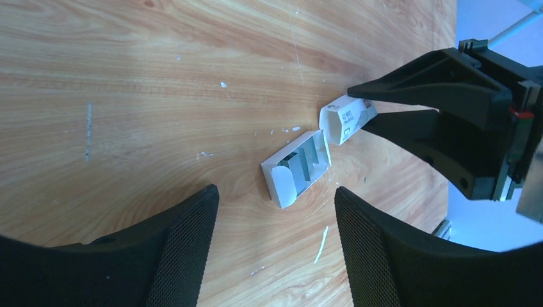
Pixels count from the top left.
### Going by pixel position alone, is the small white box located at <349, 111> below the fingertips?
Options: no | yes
no

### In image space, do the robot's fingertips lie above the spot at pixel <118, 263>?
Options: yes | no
yes

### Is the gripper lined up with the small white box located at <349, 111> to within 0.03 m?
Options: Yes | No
No

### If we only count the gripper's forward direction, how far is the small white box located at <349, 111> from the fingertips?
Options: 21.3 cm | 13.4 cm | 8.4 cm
8.4 cm

